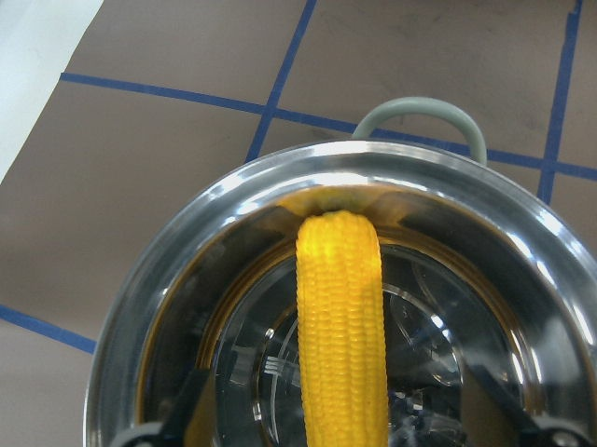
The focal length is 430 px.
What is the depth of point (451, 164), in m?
0.21
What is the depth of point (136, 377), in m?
0.21
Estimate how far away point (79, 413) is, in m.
0.33
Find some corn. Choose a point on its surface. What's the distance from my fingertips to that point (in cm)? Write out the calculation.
Where the fingertips would meet: at (334, 379), depth ≈ 16.0 cm
Corn: at (339, 261), depth ≈ 23.5 cm
Ahead = object depth - fingertip depth = 23.5 - 16.0 = 7.5 cm
Right of the fingertips ≈ 0.8 cm
Down from the fingertips ≈ -3.7 cm
Straight-line distance = √(ahead² + right² + down²) = √(7.5² + 0.8² + (-3.7)²) = 8.4 cm
